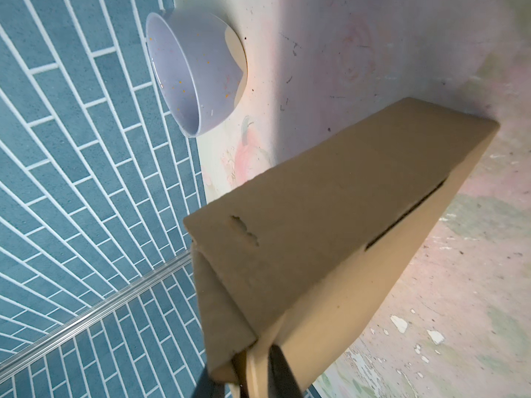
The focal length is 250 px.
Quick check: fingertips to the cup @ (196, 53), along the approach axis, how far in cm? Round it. 21
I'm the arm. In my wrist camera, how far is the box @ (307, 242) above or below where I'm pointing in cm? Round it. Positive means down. -4
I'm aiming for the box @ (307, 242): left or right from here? right
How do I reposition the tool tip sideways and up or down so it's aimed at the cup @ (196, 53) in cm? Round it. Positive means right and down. -4, -11
